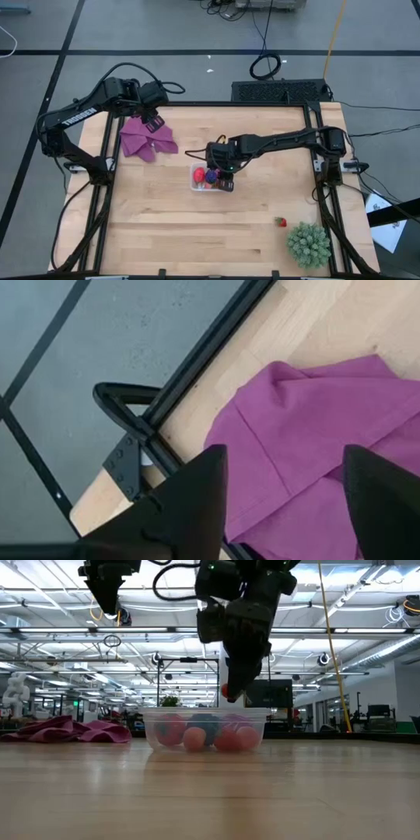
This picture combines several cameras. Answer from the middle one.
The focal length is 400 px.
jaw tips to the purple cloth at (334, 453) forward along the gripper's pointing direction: 21.8 centimeters
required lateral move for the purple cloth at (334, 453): Right
